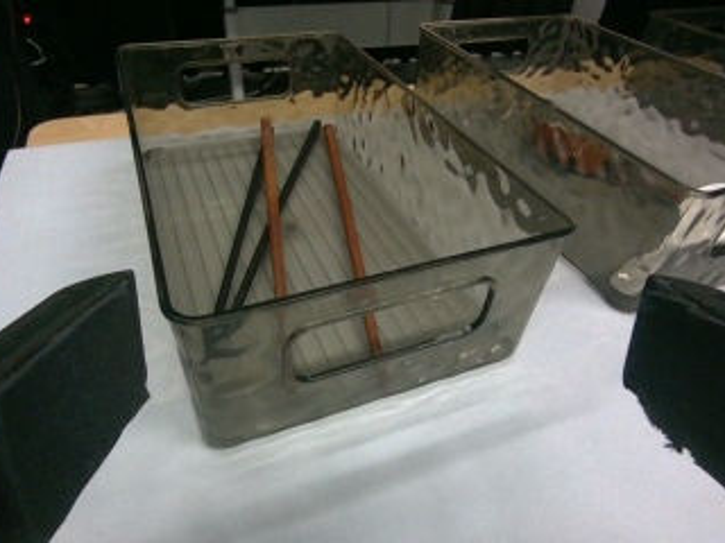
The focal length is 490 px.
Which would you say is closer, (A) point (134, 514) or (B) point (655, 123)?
(A) point (134, 514)

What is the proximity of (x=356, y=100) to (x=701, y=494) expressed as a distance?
29.3cm

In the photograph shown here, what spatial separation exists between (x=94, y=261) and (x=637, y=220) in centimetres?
28.9

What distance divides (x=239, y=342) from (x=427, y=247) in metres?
0.164

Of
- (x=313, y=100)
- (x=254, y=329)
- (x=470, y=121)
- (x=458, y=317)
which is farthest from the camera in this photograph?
(x=313, y=100)

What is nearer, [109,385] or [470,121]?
[109,385]

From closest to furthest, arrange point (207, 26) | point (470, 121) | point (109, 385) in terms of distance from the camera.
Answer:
point (109, 385) → point (470, 121) → point (207, 26)

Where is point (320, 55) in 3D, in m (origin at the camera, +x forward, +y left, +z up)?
(0.365, 0.032, 0.161)

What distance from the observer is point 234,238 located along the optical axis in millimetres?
287

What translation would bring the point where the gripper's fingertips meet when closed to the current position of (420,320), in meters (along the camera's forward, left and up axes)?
(0.139, -0.025, -0.017)

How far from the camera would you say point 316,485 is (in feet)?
0.614

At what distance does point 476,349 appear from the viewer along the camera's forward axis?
0.221 meters

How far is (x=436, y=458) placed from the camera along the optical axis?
20.0 cm

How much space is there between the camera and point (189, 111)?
35.7 cm

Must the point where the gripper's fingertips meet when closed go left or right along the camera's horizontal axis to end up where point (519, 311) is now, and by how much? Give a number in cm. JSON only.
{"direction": "right", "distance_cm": 6.4}

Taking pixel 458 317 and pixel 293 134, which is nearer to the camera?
pixel 458 317

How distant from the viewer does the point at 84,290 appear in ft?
0.237

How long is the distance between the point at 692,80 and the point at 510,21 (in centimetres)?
14.6

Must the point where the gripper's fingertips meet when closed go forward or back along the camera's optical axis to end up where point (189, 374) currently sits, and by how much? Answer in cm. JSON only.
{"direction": "forward", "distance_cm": 4.9}

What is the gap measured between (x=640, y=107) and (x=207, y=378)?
394 millimetres

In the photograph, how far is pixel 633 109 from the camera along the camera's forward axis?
1.321 feet

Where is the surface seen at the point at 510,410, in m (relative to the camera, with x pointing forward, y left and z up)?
(0.219, -0.065, -0.061)

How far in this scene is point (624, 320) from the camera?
26.8 centimetres

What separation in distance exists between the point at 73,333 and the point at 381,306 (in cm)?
11.7

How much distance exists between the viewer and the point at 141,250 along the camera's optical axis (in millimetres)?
280

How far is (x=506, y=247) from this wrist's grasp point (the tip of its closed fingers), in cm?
8.4

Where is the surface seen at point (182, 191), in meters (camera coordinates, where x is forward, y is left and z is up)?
(0.325, 0.121, 0.054)
